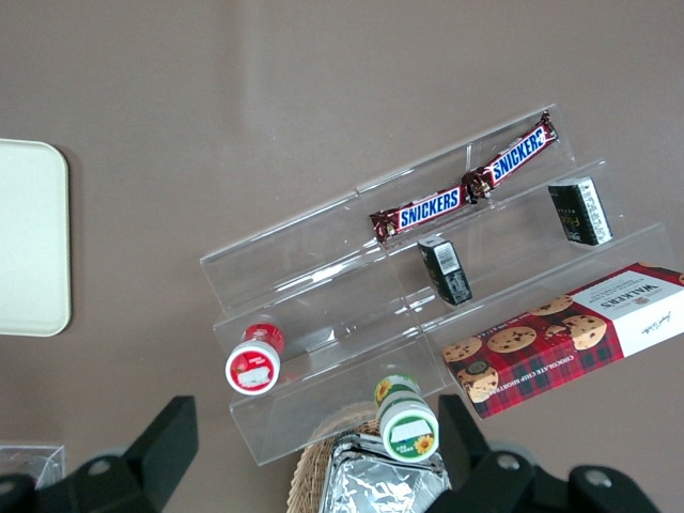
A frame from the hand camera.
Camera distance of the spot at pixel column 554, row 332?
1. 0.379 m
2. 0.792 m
1.
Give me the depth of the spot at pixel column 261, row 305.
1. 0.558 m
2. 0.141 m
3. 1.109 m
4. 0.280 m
1.
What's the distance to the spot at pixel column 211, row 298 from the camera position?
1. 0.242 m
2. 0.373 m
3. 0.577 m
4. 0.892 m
3.
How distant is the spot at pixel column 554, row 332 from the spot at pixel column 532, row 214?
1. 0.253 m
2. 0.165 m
1.
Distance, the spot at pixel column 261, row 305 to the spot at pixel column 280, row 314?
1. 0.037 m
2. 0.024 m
1.
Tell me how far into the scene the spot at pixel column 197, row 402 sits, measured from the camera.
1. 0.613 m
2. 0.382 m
1.
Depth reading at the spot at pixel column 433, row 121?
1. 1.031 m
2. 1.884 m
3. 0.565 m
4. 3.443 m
3.
